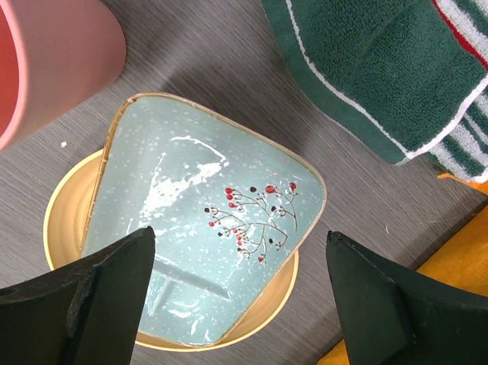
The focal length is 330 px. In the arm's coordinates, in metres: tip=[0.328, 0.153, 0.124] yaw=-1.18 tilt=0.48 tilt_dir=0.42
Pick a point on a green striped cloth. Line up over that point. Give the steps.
Green striped cloth: pixel (410, 74)
Going straight down, the gripper lands at: (242, 185)
Offset right in the image ~ 0.100 m
Offset up in the image ~ 0.069 m
Image right, in the arm's axes = (cos(yaw), sin(yaw)) = (cos(-1.18), sin(-1.18)) = (0.381, -0.925)
Image up, in the arm's axes = (-sin(yaw), cos(yaw)) = (0.925, 0.381)
Move = offset right * image right + offset up * image up = 0.100 * (0.381, -0.925) + 0.069 * (0.925, 0.381) = (0.102, -0.066) m
New position = tip + move = (0.328, 0.153) + (0.102, -0.066) = (0.430, 0.087) m
Distance to move = sqrt(0.102**2 + (-0.066)**2) = 0.121 m
Lined up before the move (within 0.02 m)? 0.121 >= 0.02, so no
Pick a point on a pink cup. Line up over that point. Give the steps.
Pink cup: pixel (50, 53)
Going straight down, the gripper lands at: (242, 185)
Offset right in the image ~ -0.068 m
Offset up in the image ~ 0.078 m
Image right, in the arm's axes = (cos(yaw), sin(yaw)) = (cos(-1.18), sin(-1.18)) = (0.381, -0.925)
Image up, in the arm's axes = (-sin(yaw), cos(yaw)) = (0.925, 0.381)
Move = offset right * image right + offset up * image up = -0.068 * (0.381, -0.925) + 0.078 * (0.925, 0.381) = (0.046, 0.093) m
New position = tip + move = (0.328, 0.153) + (0.046, 0.093) = (0.374, 0.246) m
Distance to move = sqrt(0.046**2 + 0.093**2) = 0.104 m
Lined up before the move (within 0.02 m)? 0.104 >= 0.02, so no
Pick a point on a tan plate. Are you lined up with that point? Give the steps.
Tan plate: pixel (68, 206)
Going straight down, the gripper lands at: (242, 185)
Offset right in the image ~ -0.134 m
Offset up in the image ~ -0.028 m
Image right, in the arm's axes = (cos(yaw), sin(yaw)) = (cos(-1.18), sin(-1.18)) = (0.381, -0.925)
Image up, in the arm's axes = (-sin(yaw), cos(yaw)) = (0.925, 0.381)
Move = offset right * image right + offset up * image up = -0.134 * (0.381, -0.925) + (-0.028) * (0.925, 0.381) = (-0.077, 0.113) m
New position = tip + move = (0.328, 0.153) + (-0.077, 0.113) = (0.251, 0.266) m
Distance to move = sqrt((-0.077)**2 + 0.113**2) = 0.137 m
Lined up (within 0.02 m)? 0.137 >= 0.02, so no
